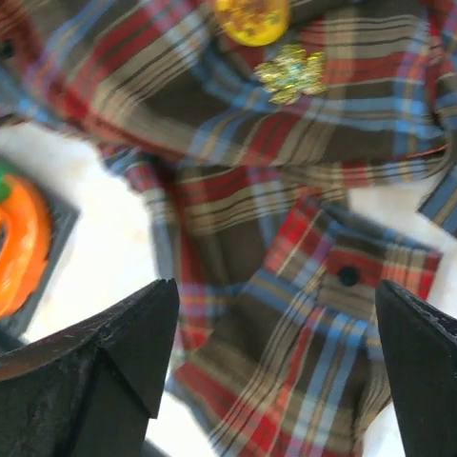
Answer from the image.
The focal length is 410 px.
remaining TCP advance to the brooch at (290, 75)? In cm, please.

roughly 17.3 centimeters

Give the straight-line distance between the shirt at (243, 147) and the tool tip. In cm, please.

roughly 12.5 centimeters

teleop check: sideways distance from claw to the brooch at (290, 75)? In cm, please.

0.9 centimeters right

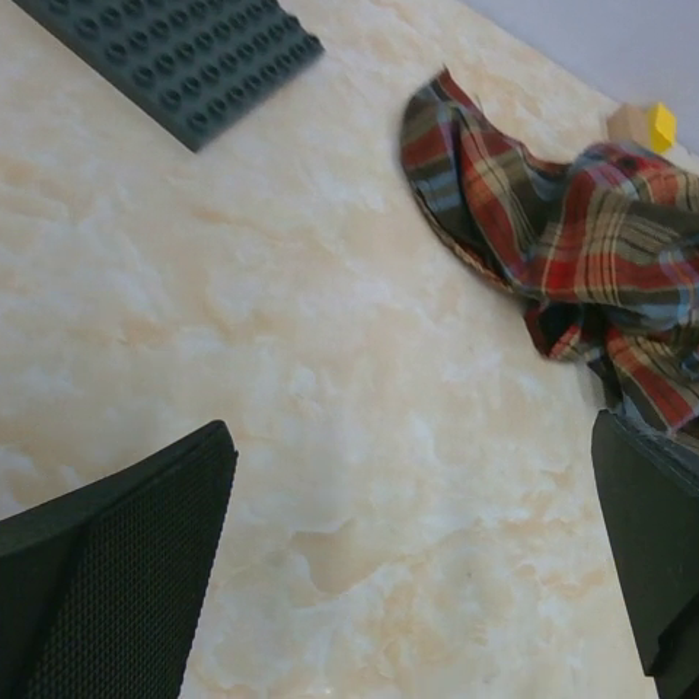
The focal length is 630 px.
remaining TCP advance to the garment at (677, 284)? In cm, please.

roughly 16.7 centimeters

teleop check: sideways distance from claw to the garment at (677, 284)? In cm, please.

14.0 centimeters right

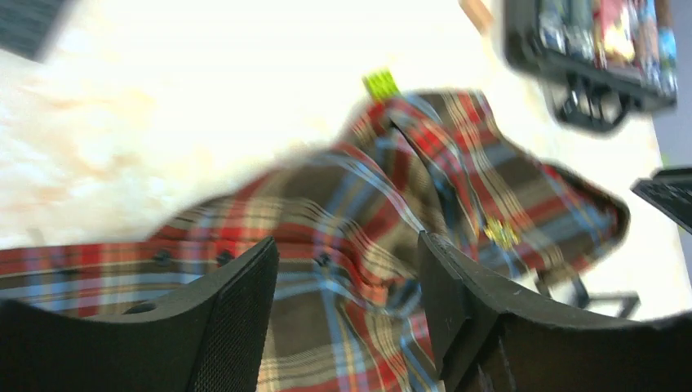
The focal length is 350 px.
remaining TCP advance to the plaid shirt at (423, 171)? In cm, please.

roughly 15.1 centimeters

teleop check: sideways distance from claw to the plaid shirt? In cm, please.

6.7 centimeters right

